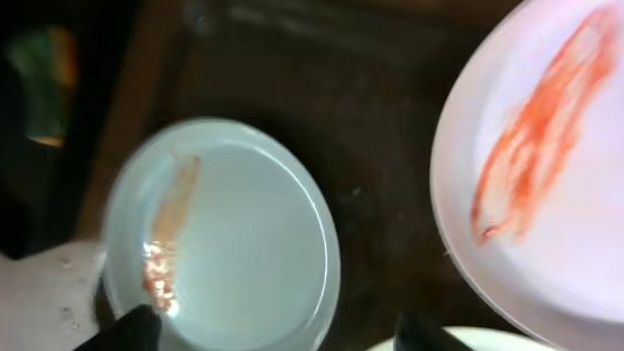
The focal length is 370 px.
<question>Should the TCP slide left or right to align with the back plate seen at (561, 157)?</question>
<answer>right</answer>
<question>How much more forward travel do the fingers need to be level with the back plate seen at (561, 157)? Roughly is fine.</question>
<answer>0.11 meters</answer>
